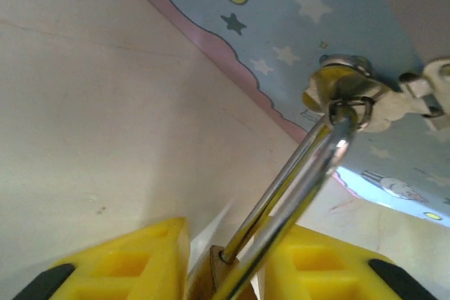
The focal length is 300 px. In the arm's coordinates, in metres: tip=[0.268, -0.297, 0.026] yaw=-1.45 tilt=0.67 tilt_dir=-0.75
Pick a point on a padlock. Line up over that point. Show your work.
Padlock: at (216, 278)
Where the gripper would land: (220, 229)
Gap right in the picture ≈ -0.011 m
Gap up in the picture ≈ -0.004 m
Picture right, in the arm's axes = (cos(yaw), sin(yaw)) = (cos(-1.45), sin(-1.45)) = (0.121, -0.993)
Picture up, in the arm's axes = (-sin(yaw), cos(yaw)) = (0.993, 0.121)
Move = gap right × picture right + gap up × picture up = -0.011 × (0.121, -0.993) + (-0.004) × (0.993, 0.121) = (-0.005, 0.010) m
Goal = tip + move = (0.268, -0.297) + (-0.005, 0.010) = (0.263, -0.287) m
Length of the move = √((-0.005)² + 0.010²) = 0.011 m
Already lined up (within 0.02 m)? 0.011 < 0.02, so yes
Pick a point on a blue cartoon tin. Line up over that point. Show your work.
Blue cartoon tin: at (335, 8)
Where the gripper would land: (220, 229)
Gap right in the picture ≈ -0.008 m, ignoring height (the point only appears right of the landing spot because of the viewpoint)
Gap up in the picture ≈ 0.054 m
Picture right, in the arm's axes = (cos(yaw), sin(yaw)) = (cos(-1.45), sin(-1.45)) = (0.121, -0.993)
Picture up, in the arm's axes = (-sin(yaw), cos(yaw)) = (0.993, 0.121)
Move = gap right × picture right + gap up × picture up = -0.008 × (0.121, -0.993) + 0.054 × (0.993, 0.121) = (0.053, 0.014) m
Goal = tip + move = (0.268, -0.297) + (0.053, 0.014) = (0.321, -0.283) m
Length of the move = √(0.053² + 0.014²) = 0.055 m
Already lined up (within 0.02 m)? 0.055 ≥ 0.02, so no
